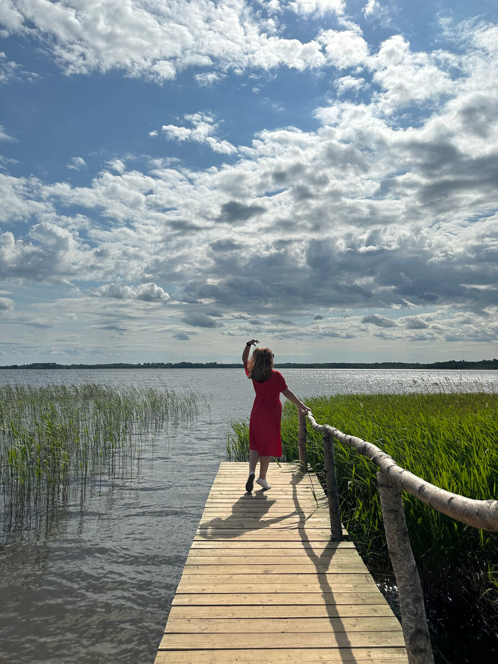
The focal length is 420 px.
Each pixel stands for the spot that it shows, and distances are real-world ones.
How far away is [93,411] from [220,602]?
1711 centimetres

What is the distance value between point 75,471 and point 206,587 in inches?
324

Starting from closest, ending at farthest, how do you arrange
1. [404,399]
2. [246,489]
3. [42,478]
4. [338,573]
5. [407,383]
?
[338,573]
[246,489]
[42,478]
[404,399]
[407,383]

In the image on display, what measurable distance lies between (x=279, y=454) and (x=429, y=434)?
2.42 metres

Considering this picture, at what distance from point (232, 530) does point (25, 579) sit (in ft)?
9.61

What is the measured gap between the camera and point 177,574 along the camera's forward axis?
558cm

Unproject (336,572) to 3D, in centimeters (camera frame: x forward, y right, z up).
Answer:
(354, 74, -203)

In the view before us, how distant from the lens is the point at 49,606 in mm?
4746

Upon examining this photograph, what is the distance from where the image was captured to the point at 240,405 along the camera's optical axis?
2889 centimetres

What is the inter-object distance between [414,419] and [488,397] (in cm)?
752

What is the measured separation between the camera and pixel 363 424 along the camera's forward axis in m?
8.05

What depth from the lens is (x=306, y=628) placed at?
9.01 ft

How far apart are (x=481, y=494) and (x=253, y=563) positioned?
244 centimetres

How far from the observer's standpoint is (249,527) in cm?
466

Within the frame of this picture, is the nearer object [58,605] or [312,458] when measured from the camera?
[58,605]

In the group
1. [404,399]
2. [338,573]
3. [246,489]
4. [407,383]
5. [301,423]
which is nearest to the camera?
[338,573]

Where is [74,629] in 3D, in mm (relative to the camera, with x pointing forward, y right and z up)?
(4371, -1821, -3102)

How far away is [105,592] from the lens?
5.04 m

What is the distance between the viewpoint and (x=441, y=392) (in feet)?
62.0

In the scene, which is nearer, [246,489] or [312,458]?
[246,489]

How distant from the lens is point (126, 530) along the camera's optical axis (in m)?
6.92

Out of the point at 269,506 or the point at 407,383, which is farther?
the point at 407,383

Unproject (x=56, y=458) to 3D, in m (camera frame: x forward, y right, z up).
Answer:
(8.43, -3.88, -2.54)
